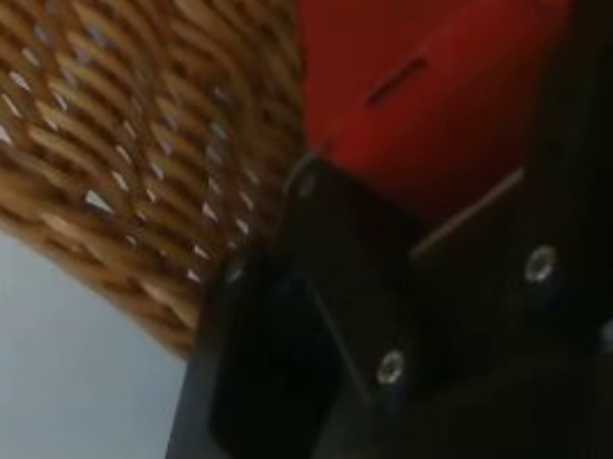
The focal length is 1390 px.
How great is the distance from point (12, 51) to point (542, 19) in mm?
92

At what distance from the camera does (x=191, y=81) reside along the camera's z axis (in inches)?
10.75

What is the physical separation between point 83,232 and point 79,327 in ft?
0.384

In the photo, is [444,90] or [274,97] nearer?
[444,90]

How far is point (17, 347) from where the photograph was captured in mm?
366

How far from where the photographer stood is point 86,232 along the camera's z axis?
0.816 feet

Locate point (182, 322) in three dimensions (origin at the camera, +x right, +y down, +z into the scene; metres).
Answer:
(-0.024, 0.018, 0.268)

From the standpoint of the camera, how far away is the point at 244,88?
28.2 cm

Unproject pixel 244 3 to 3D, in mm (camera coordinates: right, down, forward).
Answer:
(-12, -45, 275)

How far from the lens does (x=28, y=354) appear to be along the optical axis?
0.369 m

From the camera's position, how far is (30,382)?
377mm

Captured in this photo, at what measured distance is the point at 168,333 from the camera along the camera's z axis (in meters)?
0.268

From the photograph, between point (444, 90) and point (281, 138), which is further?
point (281, 138)

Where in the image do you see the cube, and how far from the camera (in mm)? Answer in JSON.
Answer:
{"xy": [437, 21], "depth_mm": 219}

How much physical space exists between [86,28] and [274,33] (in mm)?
42

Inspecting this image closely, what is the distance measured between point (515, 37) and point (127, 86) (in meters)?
0.080

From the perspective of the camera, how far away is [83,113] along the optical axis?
0.253m

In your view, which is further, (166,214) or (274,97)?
(274,97)
